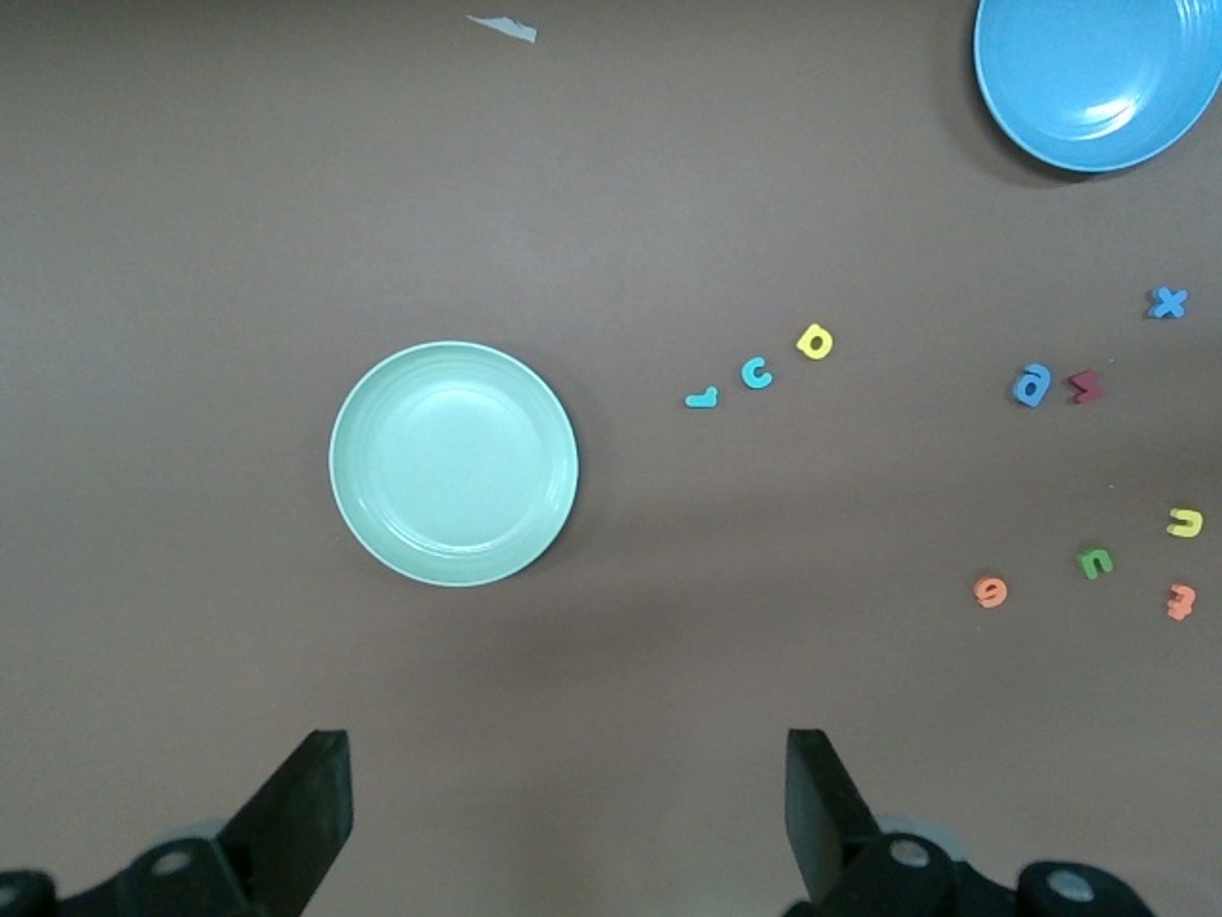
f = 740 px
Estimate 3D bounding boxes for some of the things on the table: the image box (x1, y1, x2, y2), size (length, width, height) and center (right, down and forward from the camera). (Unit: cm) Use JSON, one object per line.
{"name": "mint green plate", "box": [330, 342, 579, 586], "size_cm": [19.4, 19.4, 1.9], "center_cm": [-12.7, 0.7, 60.6]}

